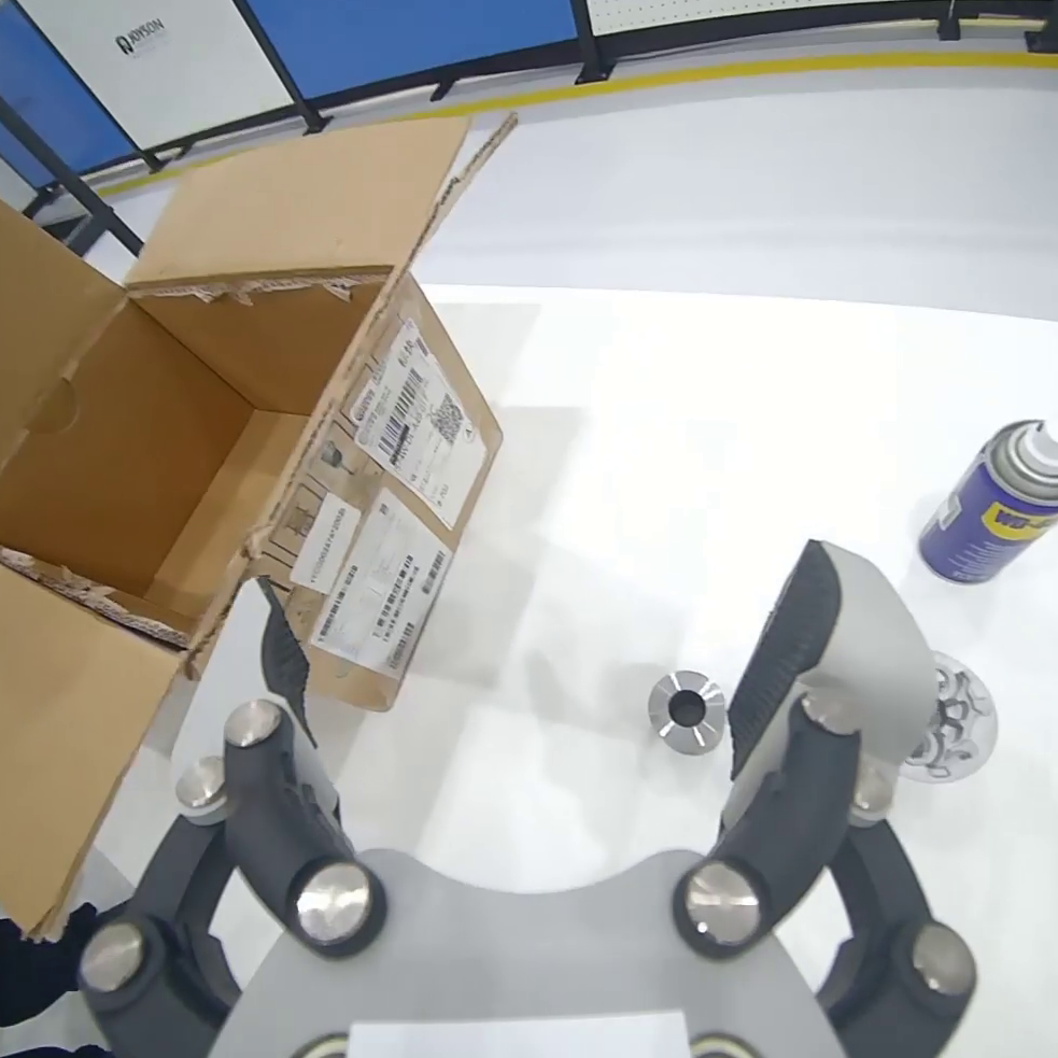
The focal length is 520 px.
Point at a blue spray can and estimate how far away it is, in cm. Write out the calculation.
Pixel: (1011, 501)
Opposite edges: (972, 461), (1040, 536)
Size in the image = sqrt((1040 - 972)^2 + (536 - 461)^2) = 101 px
Physical size: about 4.5 cm
Depth = focal length * physical size / size in the image = 520 * 4.5 / 101 = 23.2 cm
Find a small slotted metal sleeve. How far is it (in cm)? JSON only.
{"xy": [687, 711], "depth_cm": 28.4}
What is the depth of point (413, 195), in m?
0.307
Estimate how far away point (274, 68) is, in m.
2.258
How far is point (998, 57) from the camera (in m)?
1.372
